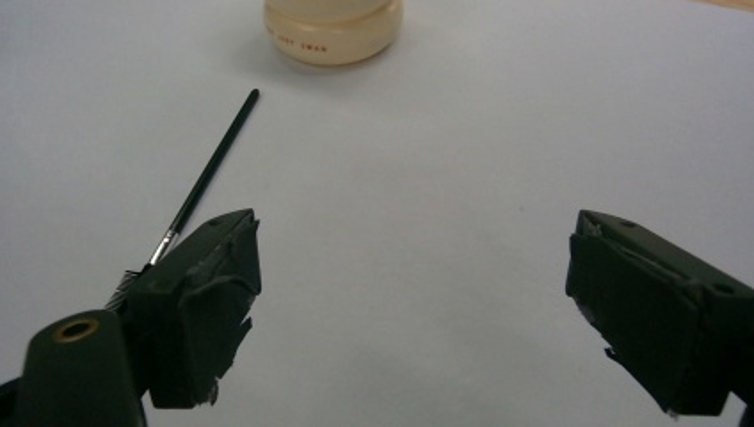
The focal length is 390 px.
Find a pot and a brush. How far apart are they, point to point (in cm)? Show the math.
Pot: pixel (331, 34), depth ~ 25.0 cm
Brush: pixel (208, 171), depth ~ 22.5 cm
Offset across the image ~ 11.5 cm
Depth offset = 25.0 - 22.5 = 2.5 cm
Total distance = sqrt(offset across the image**2 + depth offset**2) = sqrt(11.5**2 + 2.5**2) = 11.8 cm
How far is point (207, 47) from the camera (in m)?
0.295
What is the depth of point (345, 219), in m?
0.207
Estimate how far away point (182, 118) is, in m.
0.253
